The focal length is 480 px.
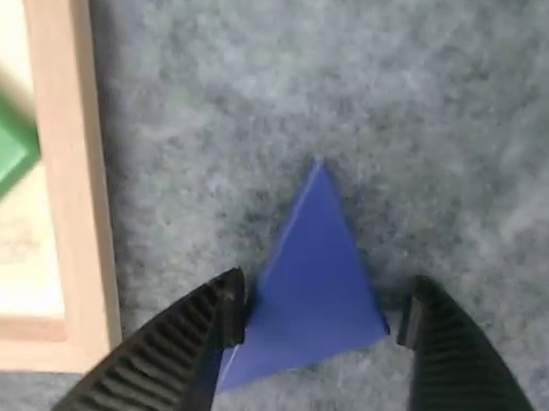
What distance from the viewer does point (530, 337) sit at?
12.3 centimetres

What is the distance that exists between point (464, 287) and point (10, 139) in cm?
10.7

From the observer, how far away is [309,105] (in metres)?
0.104

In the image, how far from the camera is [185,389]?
8.6 centimetres

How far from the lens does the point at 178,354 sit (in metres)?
0.094

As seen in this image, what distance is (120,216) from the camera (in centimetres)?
11.4

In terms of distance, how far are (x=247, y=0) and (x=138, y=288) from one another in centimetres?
7.2

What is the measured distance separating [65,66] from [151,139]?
22mm

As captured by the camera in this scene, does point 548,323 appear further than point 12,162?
Yes

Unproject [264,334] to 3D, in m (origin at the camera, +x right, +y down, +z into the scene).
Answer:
(-0.002, 0.031, 0.117)

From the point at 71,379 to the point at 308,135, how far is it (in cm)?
9.2

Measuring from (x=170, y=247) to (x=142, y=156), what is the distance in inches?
0.91

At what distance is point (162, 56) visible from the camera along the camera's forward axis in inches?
3.96

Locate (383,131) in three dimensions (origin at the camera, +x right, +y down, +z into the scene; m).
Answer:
(0.024, -0.016, 0.105)

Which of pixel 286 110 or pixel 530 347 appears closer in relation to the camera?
pixel 286 110

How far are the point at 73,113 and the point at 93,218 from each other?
0.074 ft

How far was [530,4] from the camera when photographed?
9.6 cm

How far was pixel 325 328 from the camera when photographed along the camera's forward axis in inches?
4.56

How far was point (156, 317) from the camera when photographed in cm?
10.2

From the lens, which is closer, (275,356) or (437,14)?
(437,14)

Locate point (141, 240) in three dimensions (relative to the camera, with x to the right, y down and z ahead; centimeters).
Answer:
(-3.2, 0.8, 11.6)
